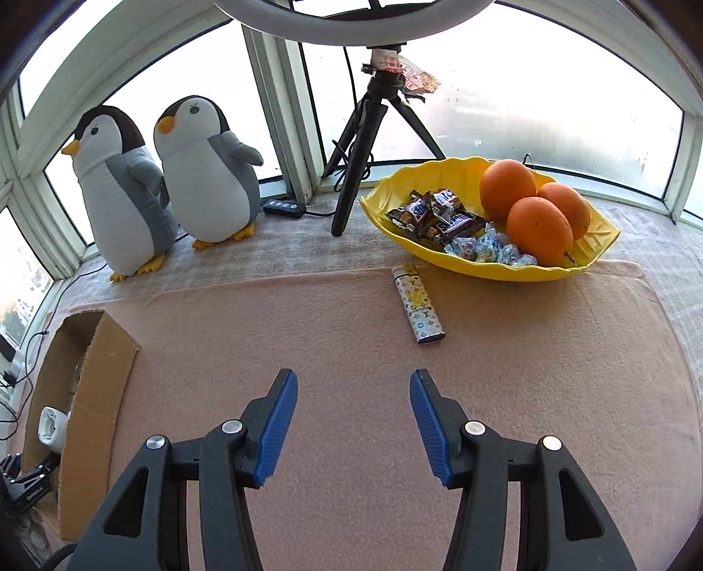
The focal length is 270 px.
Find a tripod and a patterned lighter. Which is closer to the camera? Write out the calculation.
Tripod: at (365, 145), depth ≈ 24.8 cm
Patterned lighter: at (418, 305), depth ≈ 21.9 cm
Comparison: 21.9 < 24.8
Closer: patterned lighter
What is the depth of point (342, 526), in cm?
13.1
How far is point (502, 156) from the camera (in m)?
0.343
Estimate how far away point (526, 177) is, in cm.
23.5
